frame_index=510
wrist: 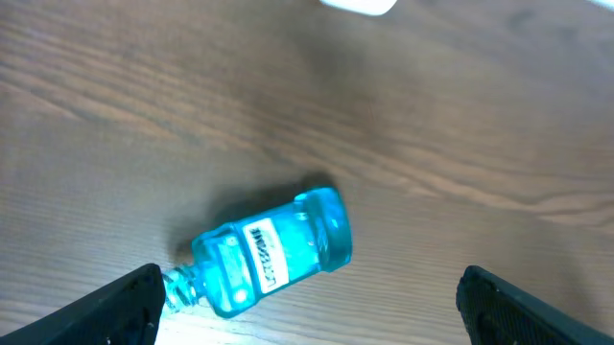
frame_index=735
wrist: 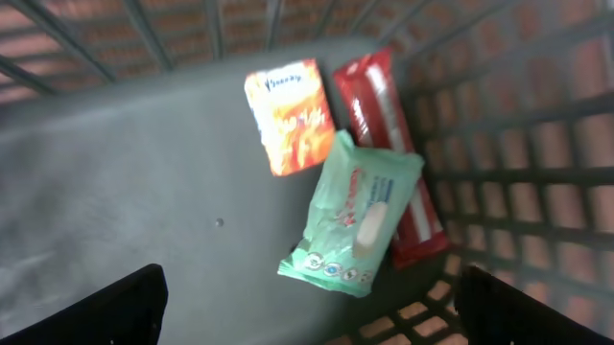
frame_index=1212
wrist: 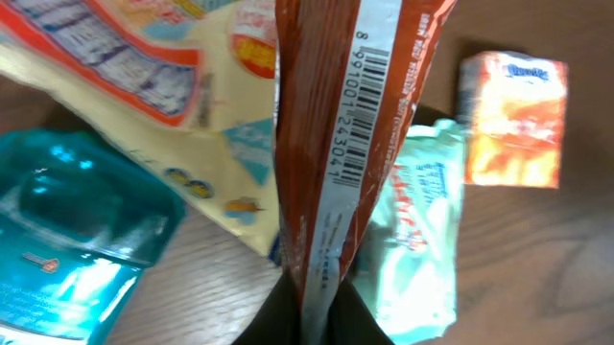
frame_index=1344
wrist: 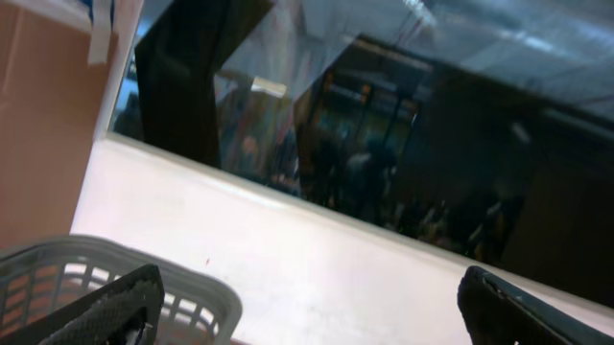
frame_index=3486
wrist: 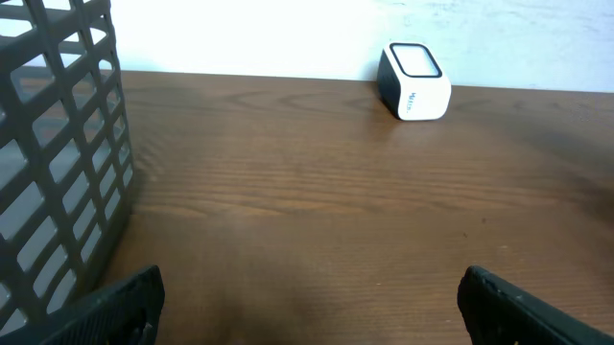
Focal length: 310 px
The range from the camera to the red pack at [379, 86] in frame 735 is 9.9 in.
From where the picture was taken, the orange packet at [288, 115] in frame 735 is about 8.6 in away.
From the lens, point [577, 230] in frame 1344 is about 29.0 in away.
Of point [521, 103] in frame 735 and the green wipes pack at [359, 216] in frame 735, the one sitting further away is the green wipes pack at [359, 216] in frame 735.
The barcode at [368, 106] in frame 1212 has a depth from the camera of 2.6 in.
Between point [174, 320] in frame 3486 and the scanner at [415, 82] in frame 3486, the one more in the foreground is point [174, 320] in frame 3486.
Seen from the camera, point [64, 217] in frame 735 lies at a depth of 8.4 in.
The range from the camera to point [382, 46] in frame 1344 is 28.3 in.
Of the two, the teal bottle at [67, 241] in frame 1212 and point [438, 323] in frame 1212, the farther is point [438, 323] in frame 1212.
